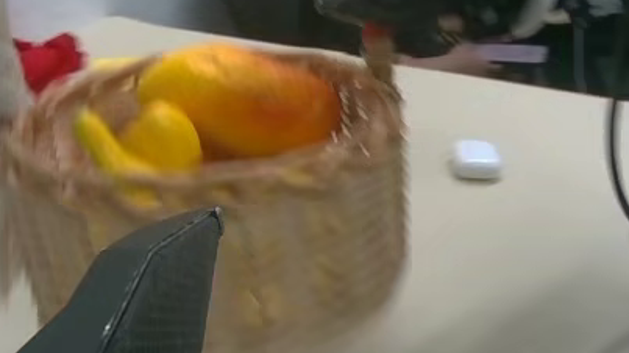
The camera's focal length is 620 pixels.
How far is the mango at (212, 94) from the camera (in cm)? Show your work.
Physical size ≈ 10.2 cm
Edge pixels: (144, 73), (334, 131)
Size in pixels = sqrt((334 - 144)^2 + (131 - 73)^2) = 199 px
Distance from the camera = focal length * physical size / size in pixels = 620 * 10.2 / 199 = 31.8 cm
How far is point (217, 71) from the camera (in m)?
0.31
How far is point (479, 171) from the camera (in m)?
0.55
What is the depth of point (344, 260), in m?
0.28
